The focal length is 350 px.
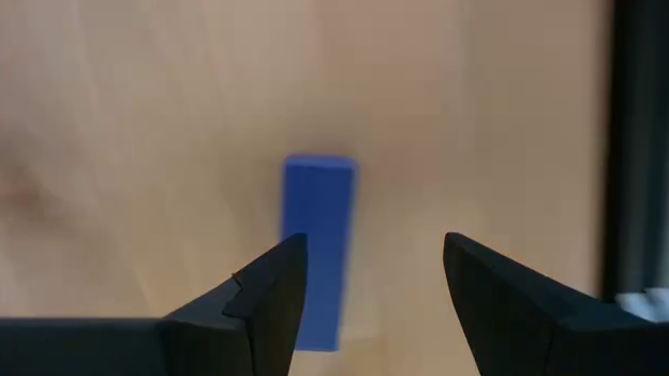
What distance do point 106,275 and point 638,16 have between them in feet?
0.96

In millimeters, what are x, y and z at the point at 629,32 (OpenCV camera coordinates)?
(146, -77, 168)

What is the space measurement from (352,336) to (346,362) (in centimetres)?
1.6

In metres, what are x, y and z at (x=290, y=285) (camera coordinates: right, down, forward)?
(-0.011, 0.023, 0.083)

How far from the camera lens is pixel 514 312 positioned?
6.5 cm

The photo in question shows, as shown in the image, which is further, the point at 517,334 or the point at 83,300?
the point at 83,300

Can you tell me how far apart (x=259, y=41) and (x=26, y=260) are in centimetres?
15.4

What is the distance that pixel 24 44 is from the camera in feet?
0.49

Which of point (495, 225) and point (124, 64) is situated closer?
point (124, 64)

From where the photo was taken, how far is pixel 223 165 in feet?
0.55

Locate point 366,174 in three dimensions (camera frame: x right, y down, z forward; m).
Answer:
(0.016, -0.007, 0.173)

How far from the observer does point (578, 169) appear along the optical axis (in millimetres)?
181

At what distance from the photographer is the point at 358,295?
187mm

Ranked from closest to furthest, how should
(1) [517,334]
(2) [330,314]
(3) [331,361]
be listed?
(1) [517,334]
(2) [330,314]
(3) [331,361]

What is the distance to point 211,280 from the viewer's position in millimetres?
178

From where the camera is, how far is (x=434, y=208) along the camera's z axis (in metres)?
0.18

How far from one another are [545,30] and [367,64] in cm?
8.9

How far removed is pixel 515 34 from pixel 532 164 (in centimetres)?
6.6

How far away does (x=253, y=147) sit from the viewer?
6.55 inches

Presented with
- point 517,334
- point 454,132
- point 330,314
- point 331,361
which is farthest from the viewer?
point 331,361

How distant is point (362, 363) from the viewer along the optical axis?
19.5 centimetres

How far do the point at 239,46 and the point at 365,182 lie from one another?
86 mm

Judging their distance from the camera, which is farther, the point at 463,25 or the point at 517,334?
the point at 463,25
